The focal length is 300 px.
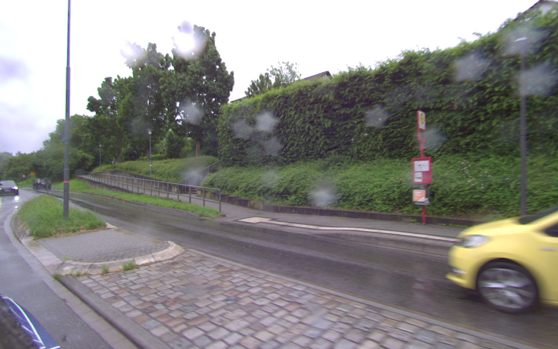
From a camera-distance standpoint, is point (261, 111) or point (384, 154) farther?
point (261, 111)

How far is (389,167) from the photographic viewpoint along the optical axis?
11.7 meters

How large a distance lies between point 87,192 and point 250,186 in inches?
934

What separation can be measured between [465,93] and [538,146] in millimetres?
2638

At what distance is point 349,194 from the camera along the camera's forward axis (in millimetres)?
11259

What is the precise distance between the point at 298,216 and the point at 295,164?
178 inches

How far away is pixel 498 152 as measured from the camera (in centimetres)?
975

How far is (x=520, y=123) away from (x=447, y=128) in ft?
6.54

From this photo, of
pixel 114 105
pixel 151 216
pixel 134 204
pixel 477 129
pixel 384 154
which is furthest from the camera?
pixel 114 105

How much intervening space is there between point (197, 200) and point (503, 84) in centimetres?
1374

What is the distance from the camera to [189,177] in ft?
71.9

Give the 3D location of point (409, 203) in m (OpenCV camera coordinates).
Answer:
(4.21, 0.91, 9.97)

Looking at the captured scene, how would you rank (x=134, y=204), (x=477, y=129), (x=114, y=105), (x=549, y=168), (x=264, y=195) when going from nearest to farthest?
1. (x=549, y=168)
2. (x=477, y=129)
3. (x=264, y=195)
4. (x=134, y=204)
5. (x=114, y=105)

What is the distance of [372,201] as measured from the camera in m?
10.7

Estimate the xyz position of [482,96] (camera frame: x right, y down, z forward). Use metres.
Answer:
(6.70, -2.49, 10.22)

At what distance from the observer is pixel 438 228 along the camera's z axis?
7.99m

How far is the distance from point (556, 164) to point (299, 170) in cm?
864

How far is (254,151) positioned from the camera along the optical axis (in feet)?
57.4

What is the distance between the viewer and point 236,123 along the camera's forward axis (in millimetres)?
18502

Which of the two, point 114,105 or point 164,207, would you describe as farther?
point 114,105

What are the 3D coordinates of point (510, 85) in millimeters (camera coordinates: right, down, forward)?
(7387, -2761, 9916)

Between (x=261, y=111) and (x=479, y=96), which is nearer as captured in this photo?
(x=479, y=96)

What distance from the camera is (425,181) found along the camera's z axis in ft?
29.4
